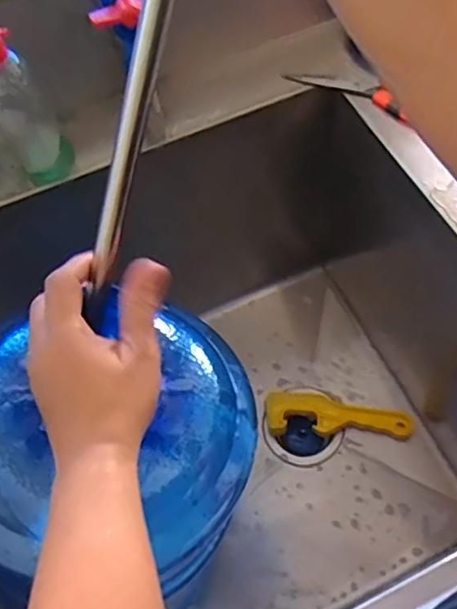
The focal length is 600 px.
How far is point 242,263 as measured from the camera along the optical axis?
972 millimetres

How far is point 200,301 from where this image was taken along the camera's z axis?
1004mm

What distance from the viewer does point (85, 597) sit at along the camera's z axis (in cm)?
28.6

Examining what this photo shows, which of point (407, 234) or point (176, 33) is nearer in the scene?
point (176, 33)

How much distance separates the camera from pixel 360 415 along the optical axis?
839mm

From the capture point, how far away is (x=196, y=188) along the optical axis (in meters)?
0.892

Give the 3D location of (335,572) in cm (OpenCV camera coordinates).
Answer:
(13.5, 33.5, 75.7)

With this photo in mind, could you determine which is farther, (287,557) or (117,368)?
(287,557)

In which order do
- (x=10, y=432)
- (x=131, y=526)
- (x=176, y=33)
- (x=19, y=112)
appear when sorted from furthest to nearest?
(x=176, y=33) > (x=19, y=112) > (x=10, y=432) > (x=131, y=526)

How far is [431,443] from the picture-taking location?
818 mm

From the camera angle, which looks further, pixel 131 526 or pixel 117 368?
pixel 117 368

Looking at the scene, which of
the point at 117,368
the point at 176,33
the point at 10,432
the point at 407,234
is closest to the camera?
the point at 117,368

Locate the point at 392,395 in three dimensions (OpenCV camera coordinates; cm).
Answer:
(23.8, 13.2, 86.1)

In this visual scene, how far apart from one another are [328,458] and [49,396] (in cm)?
54.5

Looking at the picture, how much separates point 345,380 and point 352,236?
21.9 centimetres

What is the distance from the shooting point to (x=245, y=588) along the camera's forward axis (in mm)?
760

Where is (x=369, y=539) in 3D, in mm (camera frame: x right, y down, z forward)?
(181, 301, 773)

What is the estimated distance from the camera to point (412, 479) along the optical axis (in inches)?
31.85

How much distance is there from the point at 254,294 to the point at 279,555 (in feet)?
1.291

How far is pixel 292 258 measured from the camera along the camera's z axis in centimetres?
95.8

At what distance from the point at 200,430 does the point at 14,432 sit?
137mm

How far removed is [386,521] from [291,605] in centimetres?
15.9

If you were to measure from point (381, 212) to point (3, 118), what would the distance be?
53.7 cm
